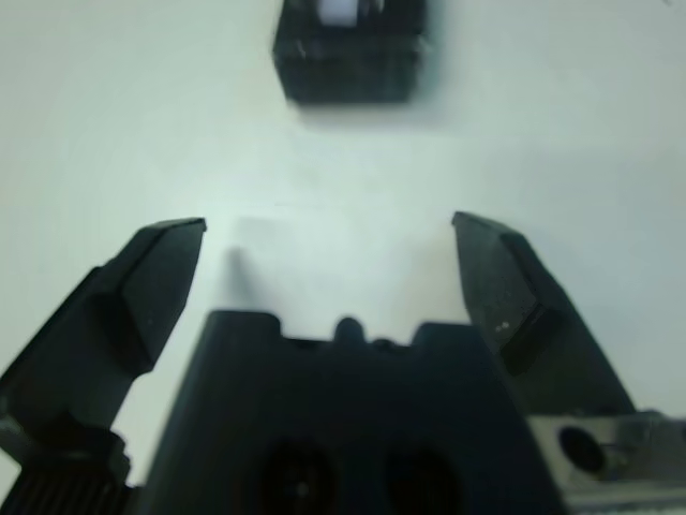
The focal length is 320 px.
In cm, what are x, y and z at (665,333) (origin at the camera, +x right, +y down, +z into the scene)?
(12.0, 2.6, 10.7)

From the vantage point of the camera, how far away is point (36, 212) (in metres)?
0.148

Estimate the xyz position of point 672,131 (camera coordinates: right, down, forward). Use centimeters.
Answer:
(13.9, -5.1, 12.0)

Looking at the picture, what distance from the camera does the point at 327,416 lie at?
0.146 feet

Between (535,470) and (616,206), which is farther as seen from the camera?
(616,206)

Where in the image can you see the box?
(349, 48)

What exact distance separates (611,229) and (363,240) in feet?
0.301

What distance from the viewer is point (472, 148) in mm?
128

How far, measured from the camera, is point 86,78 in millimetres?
161

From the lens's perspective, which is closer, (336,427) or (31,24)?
(336,427)

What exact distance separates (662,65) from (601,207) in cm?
7.4

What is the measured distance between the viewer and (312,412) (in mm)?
45

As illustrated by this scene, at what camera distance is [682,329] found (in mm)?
106

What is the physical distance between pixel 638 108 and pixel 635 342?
0.093 meters

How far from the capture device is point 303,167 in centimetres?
13.6

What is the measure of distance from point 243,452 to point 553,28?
19.2 cm

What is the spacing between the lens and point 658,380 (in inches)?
4.11

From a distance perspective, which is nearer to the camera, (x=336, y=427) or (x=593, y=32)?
(x=336, y=427)
